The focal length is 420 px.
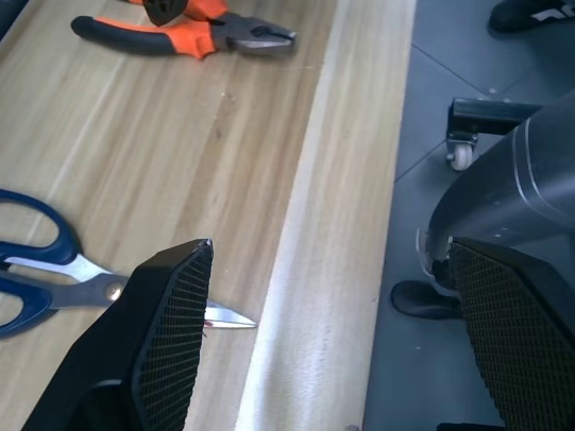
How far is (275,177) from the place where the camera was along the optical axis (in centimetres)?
23.1

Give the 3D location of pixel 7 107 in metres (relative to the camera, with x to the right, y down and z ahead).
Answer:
(-0.177, -0.069, 0.267)

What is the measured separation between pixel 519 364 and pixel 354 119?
19.1 centimetres

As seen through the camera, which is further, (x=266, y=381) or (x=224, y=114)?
(x=224, y=114)

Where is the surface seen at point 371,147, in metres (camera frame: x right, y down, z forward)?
(0.048, -0.039, 0.237)

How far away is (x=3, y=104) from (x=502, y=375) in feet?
1.015

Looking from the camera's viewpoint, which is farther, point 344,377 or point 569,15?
point 569,15

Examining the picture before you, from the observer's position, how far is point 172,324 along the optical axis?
0.075 m

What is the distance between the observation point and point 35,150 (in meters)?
0.251

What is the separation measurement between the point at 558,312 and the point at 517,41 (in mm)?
1218

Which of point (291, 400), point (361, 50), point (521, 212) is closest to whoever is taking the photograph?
point (291, 400)

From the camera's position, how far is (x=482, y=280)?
0.089m

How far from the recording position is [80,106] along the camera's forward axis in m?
0.262

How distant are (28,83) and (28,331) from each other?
0.165 metres

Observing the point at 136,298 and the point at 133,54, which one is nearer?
the point at 136,298

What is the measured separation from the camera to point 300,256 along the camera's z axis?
0.212m

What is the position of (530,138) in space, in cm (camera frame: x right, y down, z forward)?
(18.2, -5.8, 30.6)

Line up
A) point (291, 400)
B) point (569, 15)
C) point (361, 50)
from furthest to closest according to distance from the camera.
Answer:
point (569, 15), point (361, 50), point (291, 400)

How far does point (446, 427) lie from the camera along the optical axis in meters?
0.454

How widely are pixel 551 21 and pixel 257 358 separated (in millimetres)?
1256

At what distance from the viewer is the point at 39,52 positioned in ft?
0.936

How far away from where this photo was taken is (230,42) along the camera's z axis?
0.263m
